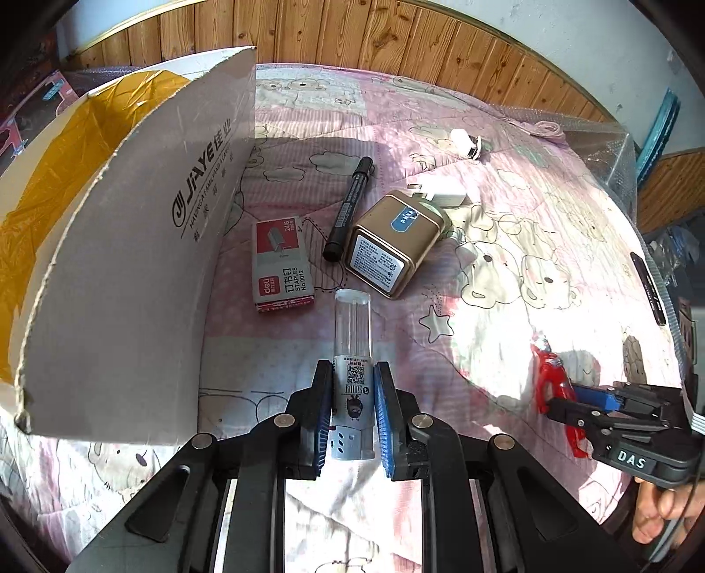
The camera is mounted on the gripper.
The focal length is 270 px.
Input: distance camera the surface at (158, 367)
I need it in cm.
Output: 9.1 centimeters.
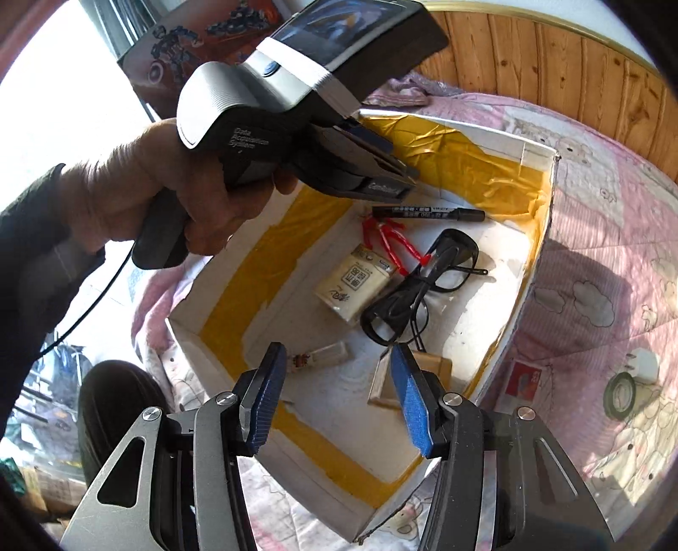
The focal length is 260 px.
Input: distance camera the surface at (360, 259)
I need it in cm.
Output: 27.4 centimeters.
